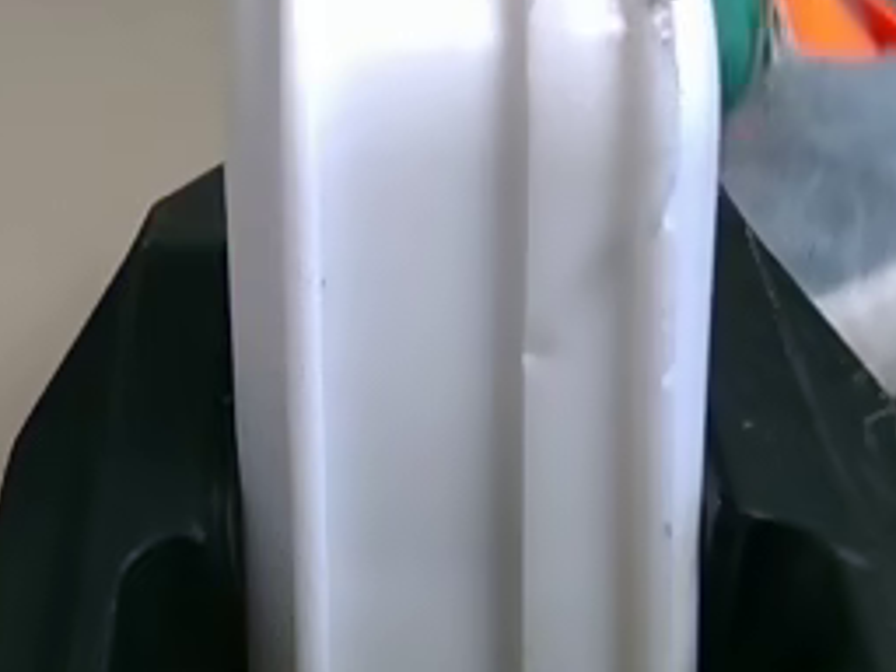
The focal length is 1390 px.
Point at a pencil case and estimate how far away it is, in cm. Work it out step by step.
Pixel: (488, 176)
Endpoints: (232, 287), (712, 287)
Size in pixels = 712 - 232 = 480 px
Real size ≈ 2.7 cm
Distance = focal length · real size / size in pixels = 1390 · 2.7 / 480 = 7.8 cm
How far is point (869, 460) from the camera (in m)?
0.080
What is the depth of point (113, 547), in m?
0.075
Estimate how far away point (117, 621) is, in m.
0.071
